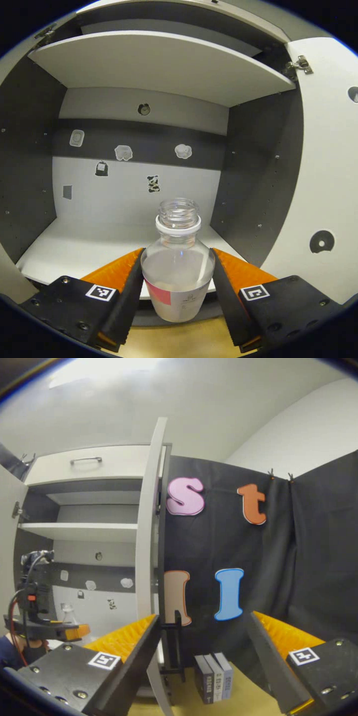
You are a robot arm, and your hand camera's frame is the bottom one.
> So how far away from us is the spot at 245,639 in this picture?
About 69.6 cm from the camera.
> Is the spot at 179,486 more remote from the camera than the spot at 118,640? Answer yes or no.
yes
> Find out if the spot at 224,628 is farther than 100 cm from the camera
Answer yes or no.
no
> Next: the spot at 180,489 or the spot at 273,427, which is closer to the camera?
Should be the spot at 180,489.
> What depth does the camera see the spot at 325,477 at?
Estimated at 59.8 cm.
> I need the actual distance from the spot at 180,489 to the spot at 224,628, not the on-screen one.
I'd say 80.8 cm.
